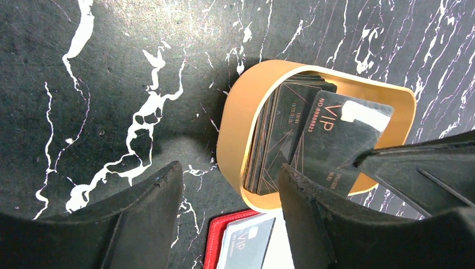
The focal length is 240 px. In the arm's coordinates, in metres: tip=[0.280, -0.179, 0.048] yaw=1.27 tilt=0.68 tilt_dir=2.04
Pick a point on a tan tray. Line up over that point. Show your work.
Tan tray: at (254, 86)
Where the gripper would land: (229, 165)
Gap right in the picture ≈ 0.018 m
Gap up in the picture ≈ 0.047 m
Picture right, in the arm's axes = (cos(yaw), sin(yaw)) = (cos(1.27), sin(1.27)) = (0.296, 0.955)
Picture up, in the arm's axes = (-sin(yaw), cos(yaw)) = (-0.955, 0.296)
Move = gap right · picture right + gap up · picture up = 0.018 · (0.296, 0.955) + 0.047 · (-0.955, 0.296) = (-0.040, 0.031) m
New position = tip + move = (0.280, -0.179) + (-0.040, 0.031) = (0.240, -0.148) m
Length of the move = √((-0.040)² + 0.031²) = 0.051 m
Lined up already (within 0.02 m)? 0.051 ≥ 0.02, so no
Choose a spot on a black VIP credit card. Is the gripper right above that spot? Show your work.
Black VIP credit card: at (347, 123)
Where the gripper would land: (229, 165)
Gap right in the picture ≈ 0.085 m
Gap up in the picture ≈ 0.018 m
Picture right, in the arm's axes = (cos(yaw), sin(yaw)) = (cos(1.27), sin(1.27)) = (0.296, 0.955)
Picture up, in the arm's axes = (-sin(yaw), cos(yaw)) = (-0.955, 0.296)
Move = gap right · picture right + gap up · picture up = 0.085 · (0.296, 0.955) + 0.018 · (-0.955, 0.296) = (0.008, 0.087) m
New position = tip + move = (0.280, -0.179) + (0.008, 0.087) = (0.288, -0.092) m
Length of the move = √(0.008² + 0.087²) = 0.087 m
Lined up (within 0.02 m)? 0.087 ≥ 0.02, so no
